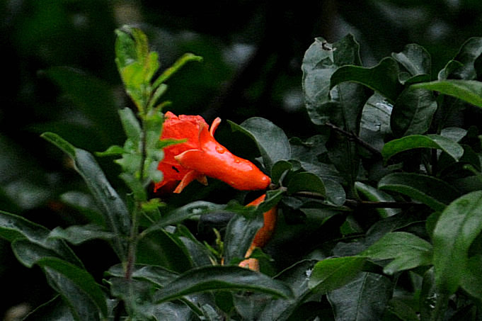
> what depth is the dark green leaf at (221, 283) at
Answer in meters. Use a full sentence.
In camera coordinates, the dark green leaf at (221, 283) has a depth of 0.421 meters.
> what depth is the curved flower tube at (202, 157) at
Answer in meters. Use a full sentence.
In camera coordinates, the curved flower tube at (202, 157) has a depth of 0.533 meters.
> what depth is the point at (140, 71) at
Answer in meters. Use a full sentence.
In camera coordinates, the point at (140, 71) has a depth of 0.413 meters.
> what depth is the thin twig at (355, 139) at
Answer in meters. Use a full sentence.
In camera coordinates, the thin twig at (355, 139) has a depth of 0.523 meters.
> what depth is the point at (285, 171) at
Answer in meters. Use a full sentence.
In camera coordinates, the point at (285, 171) has a depth of 0.513 meters.
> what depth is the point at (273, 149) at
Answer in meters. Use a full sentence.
In camera coordinates, the point at (273, 149) has a depth of 0.526 meters.
